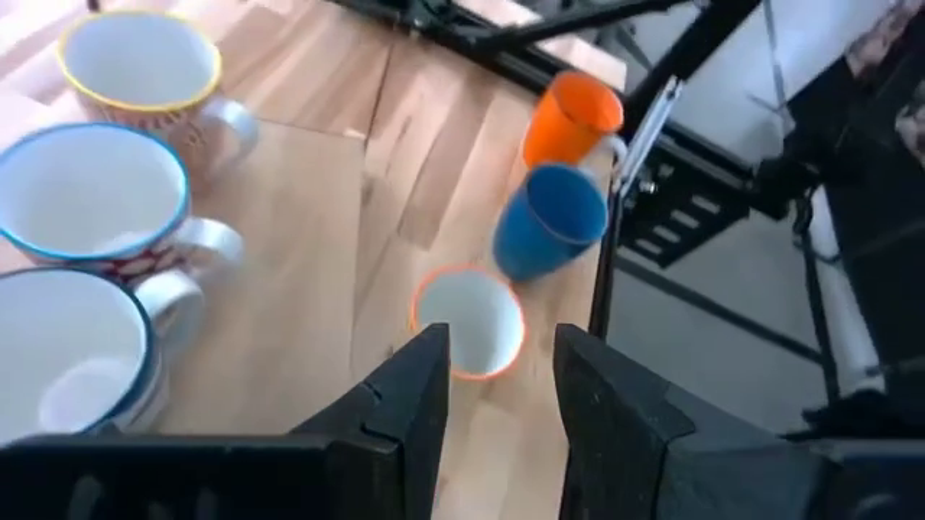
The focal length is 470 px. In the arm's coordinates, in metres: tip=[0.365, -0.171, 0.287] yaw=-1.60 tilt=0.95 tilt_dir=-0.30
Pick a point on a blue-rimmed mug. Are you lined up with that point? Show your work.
Blue-rimmed mug: pixel (81, 360)
Where the gripper would land if lowered straight down: (341, 487)
Error right in the image ~ -0.137 m
Error up in the image ~ 0.032 m
Image right, in the arm's axes = (cos(yaw), sin(yaw)) = (cos(-1.60), sin(-1.60)) = (-0.029, -1.000)
Image up, in the arm's axes = (-sin(yaw), cos(yaw)) = (1.000, -0.029)
Move = error right * image right + error up * image up = -0.137 * (-0.029, -1.000) + 0.032 * (1.000, -0.029) = (0.036, 0.136) m
Target = tip + move = (0.365, -0.171) + (0.036, 0.136) = (0.401, -0.035) m
Distance to move = sqrt(0.036**2 + 0.136**2) = 0.141 m
Lined up (within 0.02 m)? 0.141 >= 0.02, so no
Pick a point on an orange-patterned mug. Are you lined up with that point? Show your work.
Orange-patterned mug: pixel (139, 62)
Where the gripper would land if lowered straight down: (341, 487)
Error right in the image ~ -0.171 m
Error up in the image ~ 0.216 m
Image right, in the arm's axes = (cos(yaw), sin(yaw)) = (cos(-1.60), sin(-1.60)) = (-0.029, -1.000)
Image up, in the arm's axes = (-sin(yaw), cos(yaw)) = (1.000, -0.029)
Move = error right * image right + error up * image up = -0.171 * (-0.029, -1.000) + 0.216 * (1.000, -0.029) = (0.221, 0.165) m
Target = tip + move = (0.365, -0.171) + (0.221, 0.165) = (0.586, -0.006) m
Distance to move = sqrt(0.221**2 + 0.165**2) = 0.276 m
Lined up (within 0.02 m)? 0.276 >= 0.02, so no
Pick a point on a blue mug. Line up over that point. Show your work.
Blue mug: pixel (567, 208)
Where the gripper would land if lowered straight down: (341, 487)
Error right in the image ~ 0.173 m
Error up in the image ~ 0.245 m
Image right, in the arm's axes = (cos(yaw), sin(yaw)) = (cos(-1.60), sin(-1.60)) = (-0.029, -1.000)
Image up, in the arm's axes = (-sin(yaw), cos(yaw)) = (1.000, -0.029)
Move = error right * image right + error up * image up = 0.173 * (-0.029, -1.000) + 0.245 * (1.000, -0.029) = (0.240, -0.180) m
Target = tip + move = (0.365, -0.171) + (0.240, -0.180) = (0.605, -0.351) m
Distance to move = sqrt(0.240**2 + (-0.180)**2) = 0.300 m
Lined up to begin with (within 0.02 m)? 0.300 >= 0.02, so no
